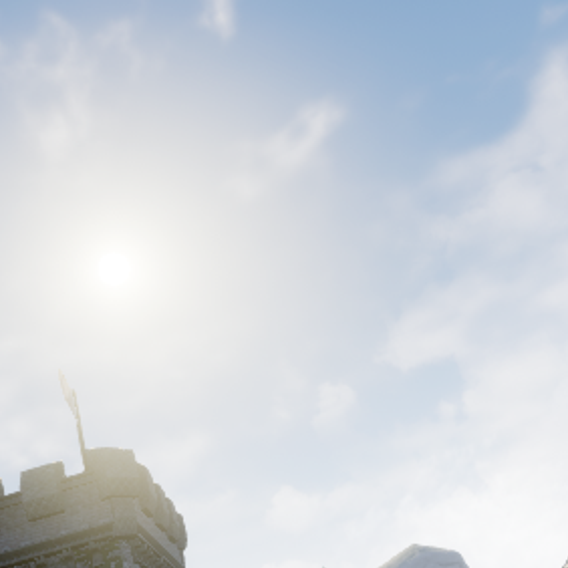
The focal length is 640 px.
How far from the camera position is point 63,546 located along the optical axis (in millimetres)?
20571

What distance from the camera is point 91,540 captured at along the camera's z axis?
20694 millimetres

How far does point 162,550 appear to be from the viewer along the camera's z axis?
83.7 ft

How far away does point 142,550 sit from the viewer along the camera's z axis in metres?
22.5
